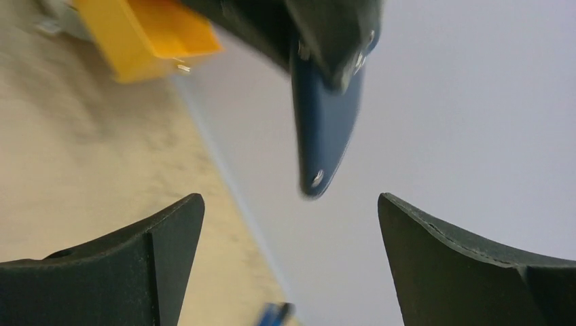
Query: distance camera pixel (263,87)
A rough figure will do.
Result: about 0.69 m
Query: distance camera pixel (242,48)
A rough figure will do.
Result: about 0.67 m
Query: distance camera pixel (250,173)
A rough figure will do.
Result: about 0.77 m
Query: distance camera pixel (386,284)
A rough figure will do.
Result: about 0.79 m
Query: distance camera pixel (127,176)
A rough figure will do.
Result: about 0.49 m
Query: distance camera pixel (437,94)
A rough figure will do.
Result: about 0.60 m
